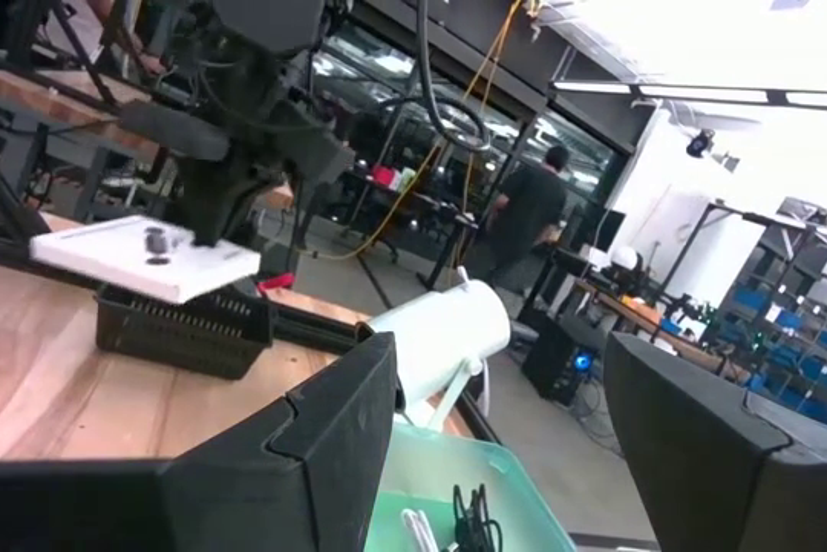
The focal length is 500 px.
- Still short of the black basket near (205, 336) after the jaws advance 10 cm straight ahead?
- yes
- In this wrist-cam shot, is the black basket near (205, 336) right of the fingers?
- no
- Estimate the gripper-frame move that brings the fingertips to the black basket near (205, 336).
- left 25.4 cm, down 16.6 cm, forward 31.8 cm
